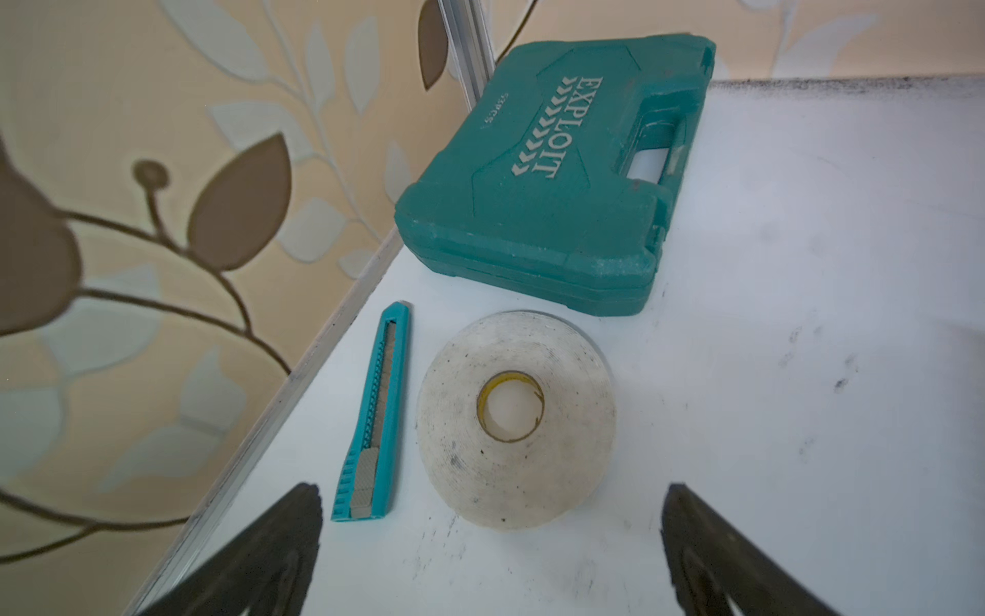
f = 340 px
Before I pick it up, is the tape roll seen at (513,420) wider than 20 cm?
No

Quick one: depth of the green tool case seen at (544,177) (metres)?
0.240 m

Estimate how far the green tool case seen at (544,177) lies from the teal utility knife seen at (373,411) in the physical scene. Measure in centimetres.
18.9 cm

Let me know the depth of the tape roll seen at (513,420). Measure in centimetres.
20.9 cm

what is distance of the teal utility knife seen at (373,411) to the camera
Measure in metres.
0.228 m

